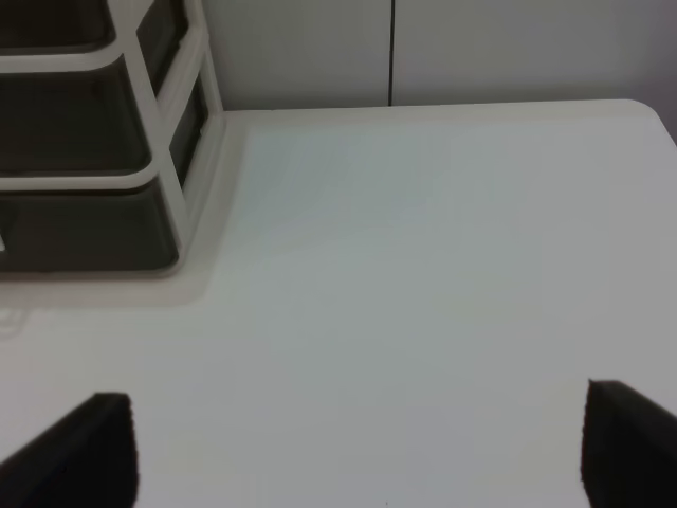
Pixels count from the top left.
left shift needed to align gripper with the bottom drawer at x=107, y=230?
Yes
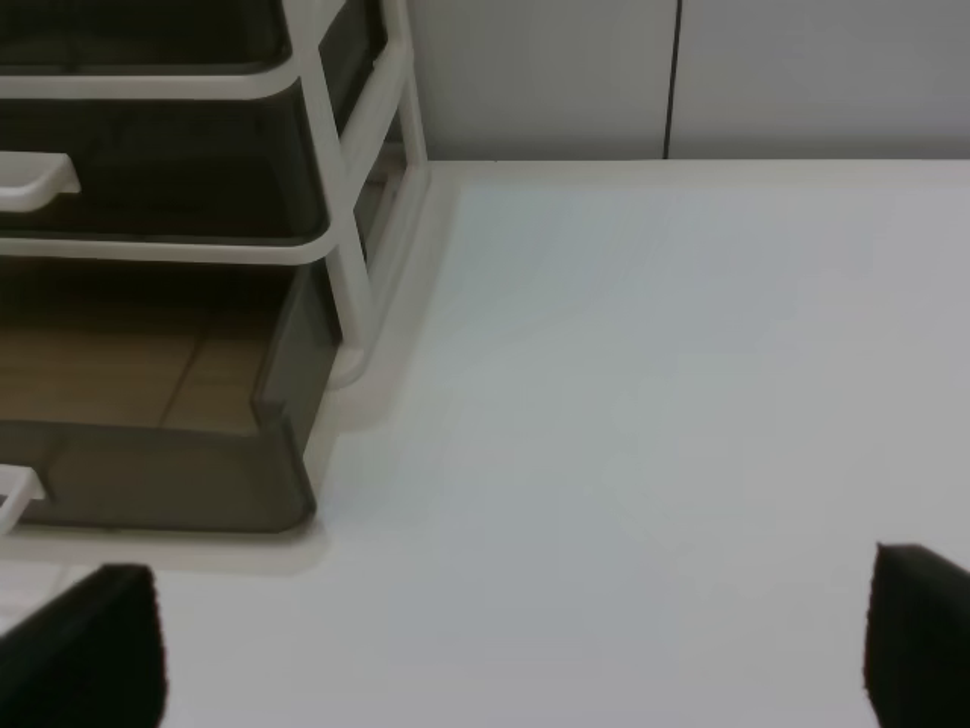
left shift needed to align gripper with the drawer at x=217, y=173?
Yes
